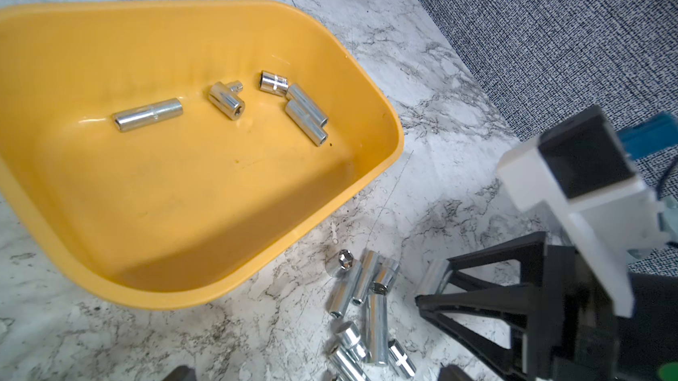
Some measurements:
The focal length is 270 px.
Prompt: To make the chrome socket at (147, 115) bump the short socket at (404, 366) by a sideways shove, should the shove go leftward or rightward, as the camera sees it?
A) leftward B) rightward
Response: B

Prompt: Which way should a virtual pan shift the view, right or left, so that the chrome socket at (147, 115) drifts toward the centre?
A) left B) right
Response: A

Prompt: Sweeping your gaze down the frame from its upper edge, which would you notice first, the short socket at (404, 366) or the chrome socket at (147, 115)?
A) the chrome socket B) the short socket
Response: A

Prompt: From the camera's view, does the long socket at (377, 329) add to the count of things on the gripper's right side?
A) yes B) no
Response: A

